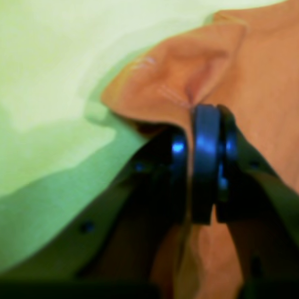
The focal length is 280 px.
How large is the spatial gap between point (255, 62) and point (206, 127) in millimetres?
72

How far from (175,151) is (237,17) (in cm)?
8.4

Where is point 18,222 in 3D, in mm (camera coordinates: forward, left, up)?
(106, 44, -25)

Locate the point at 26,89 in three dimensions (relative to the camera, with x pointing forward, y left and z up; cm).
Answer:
(10.1, 4.0, 2.0)

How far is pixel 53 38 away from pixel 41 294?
0.085 meters

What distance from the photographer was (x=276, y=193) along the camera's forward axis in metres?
0.071

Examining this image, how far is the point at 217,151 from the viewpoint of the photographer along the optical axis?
0.099 metres

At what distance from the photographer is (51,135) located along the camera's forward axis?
10.6 cm

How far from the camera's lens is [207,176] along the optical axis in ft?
0.327

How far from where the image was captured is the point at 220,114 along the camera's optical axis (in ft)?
0.352

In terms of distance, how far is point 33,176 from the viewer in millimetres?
105

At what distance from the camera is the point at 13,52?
9.7 cm

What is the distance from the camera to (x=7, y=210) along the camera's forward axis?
10.4 centimetres

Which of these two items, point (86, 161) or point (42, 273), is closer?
point (42, 273)

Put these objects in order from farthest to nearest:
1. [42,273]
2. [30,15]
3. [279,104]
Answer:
1. [279,104]
2. [30,15]
3. [42,273]

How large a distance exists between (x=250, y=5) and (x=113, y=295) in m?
0.150

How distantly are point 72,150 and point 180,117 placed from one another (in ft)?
0.138

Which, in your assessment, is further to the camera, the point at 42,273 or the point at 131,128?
the point at 131,128

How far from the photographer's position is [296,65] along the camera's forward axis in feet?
0.533

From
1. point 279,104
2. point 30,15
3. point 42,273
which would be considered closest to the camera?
point 42,273

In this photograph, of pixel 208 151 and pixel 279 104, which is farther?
pixel 279 104

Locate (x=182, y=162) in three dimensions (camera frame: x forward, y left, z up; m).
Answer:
(0.103, -0.013, -0.005)

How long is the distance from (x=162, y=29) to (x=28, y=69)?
0.179 ft
